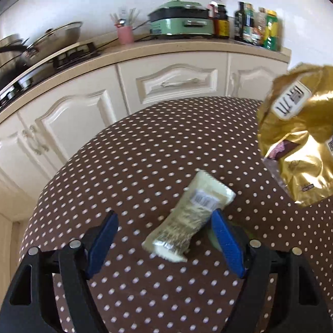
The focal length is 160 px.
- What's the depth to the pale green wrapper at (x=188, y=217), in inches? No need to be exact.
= 5
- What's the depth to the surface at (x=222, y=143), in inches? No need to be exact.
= 7
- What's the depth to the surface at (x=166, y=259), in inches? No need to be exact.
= 4
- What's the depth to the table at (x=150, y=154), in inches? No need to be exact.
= 7
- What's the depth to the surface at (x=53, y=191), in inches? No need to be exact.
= 6
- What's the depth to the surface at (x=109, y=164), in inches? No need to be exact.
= 7
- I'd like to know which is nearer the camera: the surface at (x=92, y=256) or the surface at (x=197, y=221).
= surface at (x=92, y=256)
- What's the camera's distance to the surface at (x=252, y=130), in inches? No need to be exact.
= 8
